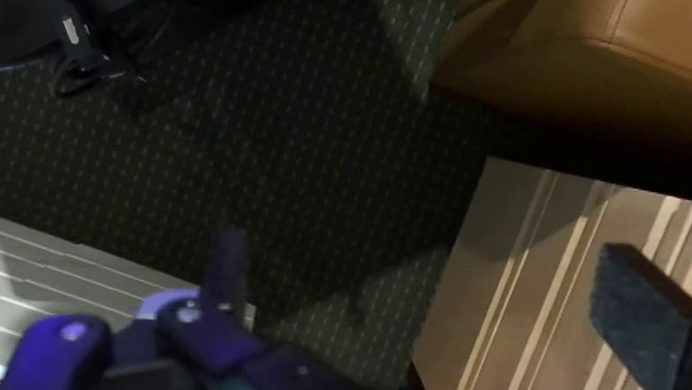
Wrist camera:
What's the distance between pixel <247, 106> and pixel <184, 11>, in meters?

0.203

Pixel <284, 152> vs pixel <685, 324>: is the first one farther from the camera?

Yes

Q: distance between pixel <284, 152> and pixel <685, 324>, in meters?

1.104

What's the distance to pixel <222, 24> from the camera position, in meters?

1.160

